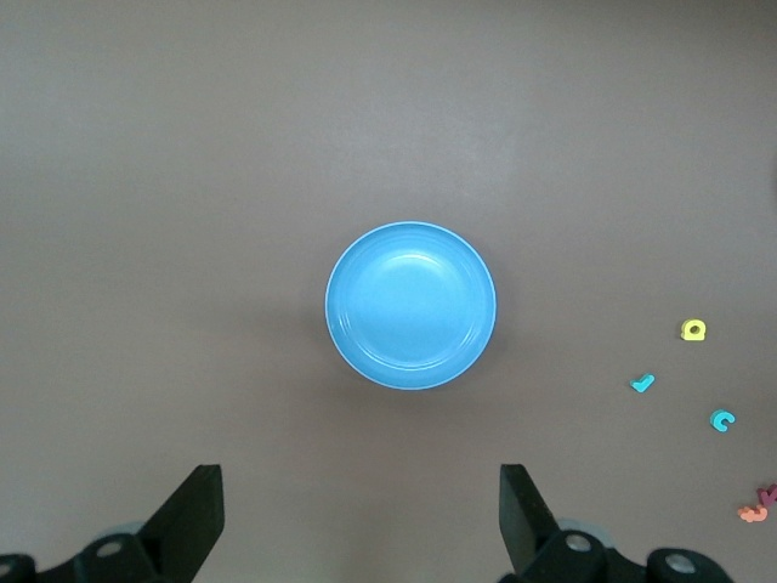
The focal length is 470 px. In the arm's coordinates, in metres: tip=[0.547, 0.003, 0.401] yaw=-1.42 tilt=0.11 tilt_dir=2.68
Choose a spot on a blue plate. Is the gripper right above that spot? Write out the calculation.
Blue plate: pixel (412, 306)
Going straight down, the gripper lands at: (405, 288)
Gap right in the picture ≈ 0.008 m
Gap up in the picture ≈ -0.021 m
Picture right, in the arm's axes = (cos(yaw), sin(yaw)) = (cos(-1.42), sin(-1.42)) = (0.150, -0.989)
Picture up, in the arm's axes = (-sin(yaw), cos(yaw)) = (0.989, 0.150)
Move = gap right · picture right + gap up · picture up = 0.008 · (0.150, -0.989) + (-0.021) · (0.989, 0.150) = (-0.020, -0.011) m
Goal = tip + move = (0.547, 0.003) + (-0.020, -0.011) = (0.527, -0.008) m
Length of the move = √((-0.020)² + (-0.011)²) = 0.023 m
Lined up (within 0.02 m)? 0.023 ≥ 0.02, so no
